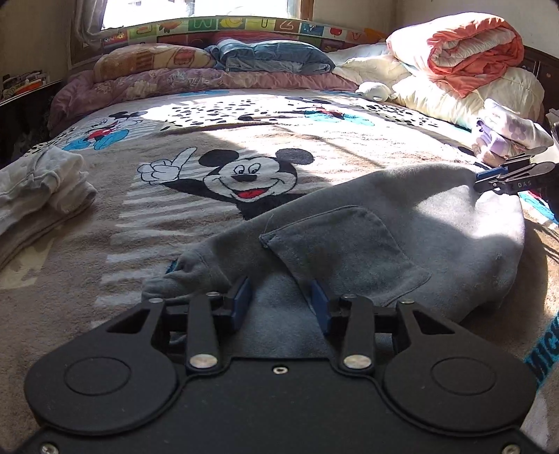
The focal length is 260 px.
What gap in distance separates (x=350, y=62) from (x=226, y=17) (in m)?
0.762

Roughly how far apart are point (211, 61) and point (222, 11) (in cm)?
59.8

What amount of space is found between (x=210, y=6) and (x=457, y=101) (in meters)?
1.458

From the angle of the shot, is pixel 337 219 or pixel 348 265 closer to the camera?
pixel 348 265

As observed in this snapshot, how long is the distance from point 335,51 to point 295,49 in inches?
21.07

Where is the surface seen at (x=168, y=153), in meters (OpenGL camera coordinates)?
(-0.178, 0.113, -0.378)

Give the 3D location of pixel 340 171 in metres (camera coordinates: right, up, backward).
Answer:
(0.079, 0.070, -0.336)

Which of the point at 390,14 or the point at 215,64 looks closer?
the point at 215,64

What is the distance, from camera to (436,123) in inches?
29.66

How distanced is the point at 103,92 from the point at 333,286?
1217 millimetres

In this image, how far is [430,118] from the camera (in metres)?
0.858

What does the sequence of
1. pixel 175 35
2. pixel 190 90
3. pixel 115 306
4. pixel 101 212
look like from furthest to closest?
pixel 175 35 → pixel 190 90 → pixel 101 212 → pixel 115 306

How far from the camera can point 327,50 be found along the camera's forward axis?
1.437 metres

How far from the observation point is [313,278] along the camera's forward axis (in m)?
0.155

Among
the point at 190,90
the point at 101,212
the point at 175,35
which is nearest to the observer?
the point at 101,212

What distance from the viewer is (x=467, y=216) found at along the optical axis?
8.60 inches

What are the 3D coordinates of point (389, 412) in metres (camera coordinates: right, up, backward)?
(0.023, -0.040, -0.042)

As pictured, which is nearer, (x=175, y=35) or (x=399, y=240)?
(x=399, y=240)

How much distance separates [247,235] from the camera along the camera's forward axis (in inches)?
6.82

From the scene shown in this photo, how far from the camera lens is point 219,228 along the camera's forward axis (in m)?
0.229

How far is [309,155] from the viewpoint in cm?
37.3

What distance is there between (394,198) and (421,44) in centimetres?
97.4

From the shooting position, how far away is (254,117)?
1.820 feet
